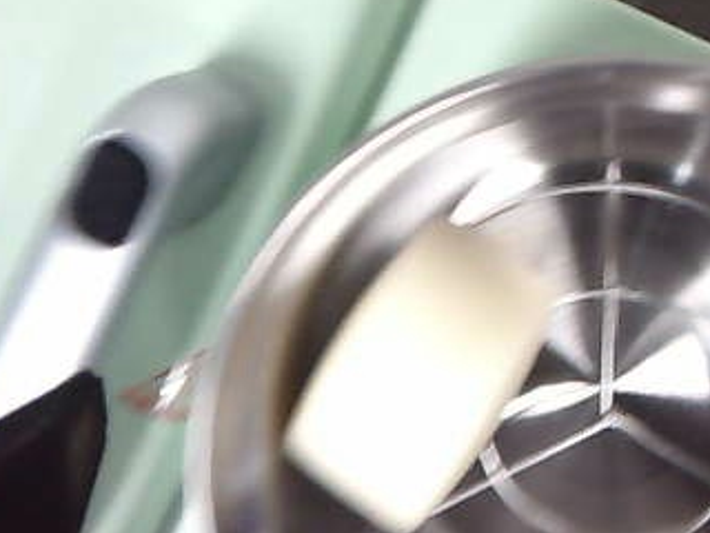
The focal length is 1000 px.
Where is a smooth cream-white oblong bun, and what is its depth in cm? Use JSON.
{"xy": [416, 376], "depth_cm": 19.1}
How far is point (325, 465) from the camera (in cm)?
20.1
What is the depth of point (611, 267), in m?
0.225
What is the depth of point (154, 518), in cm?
26.2
